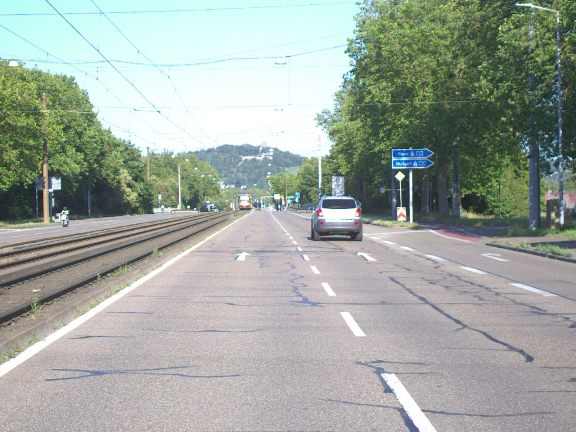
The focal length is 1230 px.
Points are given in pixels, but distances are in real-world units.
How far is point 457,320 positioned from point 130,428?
324 inches

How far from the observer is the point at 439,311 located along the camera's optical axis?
55.7ft

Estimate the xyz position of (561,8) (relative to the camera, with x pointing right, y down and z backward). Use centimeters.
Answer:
(1103, -835, -4998)

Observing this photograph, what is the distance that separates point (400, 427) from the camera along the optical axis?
8.32m

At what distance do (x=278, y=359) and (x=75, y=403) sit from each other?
3.00 m

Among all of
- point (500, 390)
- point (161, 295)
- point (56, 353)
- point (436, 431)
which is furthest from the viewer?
point (161, 295)

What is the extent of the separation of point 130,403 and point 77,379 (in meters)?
1.34

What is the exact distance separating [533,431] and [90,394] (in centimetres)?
347

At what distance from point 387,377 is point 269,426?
2.47 m

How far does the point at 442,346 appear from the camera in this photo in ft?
42.6

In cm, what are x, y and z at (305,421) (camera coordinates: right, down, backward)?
(12, 141, -852)

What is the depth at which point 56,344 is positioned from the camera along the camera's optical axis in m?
12.9

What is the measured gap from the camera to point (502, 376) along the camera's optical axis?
1066 cm

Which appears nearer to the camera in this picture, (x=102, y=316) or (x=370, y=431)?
(x=370, y=431)

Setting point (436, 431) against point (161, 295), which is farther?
point (161, 295)

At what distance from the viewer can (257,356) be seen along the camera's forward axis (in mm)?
11954

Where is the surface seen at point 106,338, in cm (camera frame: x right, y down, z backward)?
(-195, 131, -1327)

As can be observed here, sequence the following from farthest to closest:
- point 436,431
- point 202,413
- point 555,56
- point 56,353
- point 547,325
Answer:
point 555,56 → point 547,325 → point 56,353 → point 202,413 → point 436,431

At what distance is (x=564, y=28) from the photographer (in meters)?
49.8

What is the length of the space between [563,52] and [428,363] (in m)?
40.6

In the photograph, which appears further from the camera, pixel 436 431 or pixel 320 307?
pixel 320 307

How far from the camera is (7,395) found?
956 centimetres

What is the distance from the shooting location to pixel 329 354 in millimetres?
12214
